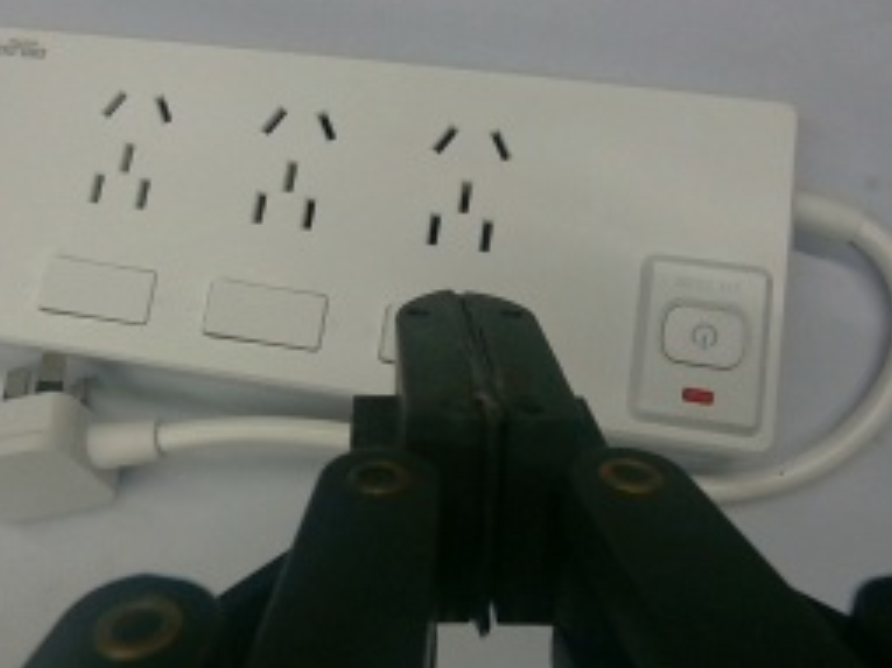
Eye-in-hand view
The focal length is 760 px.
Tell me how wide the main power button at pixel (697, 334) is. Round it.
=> About 0.02 metres
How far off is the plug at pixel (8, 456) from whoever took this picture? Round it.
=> About 0.17 metres
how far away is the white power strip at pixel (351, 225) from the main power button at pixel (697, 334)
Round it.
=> About 0.08 metres
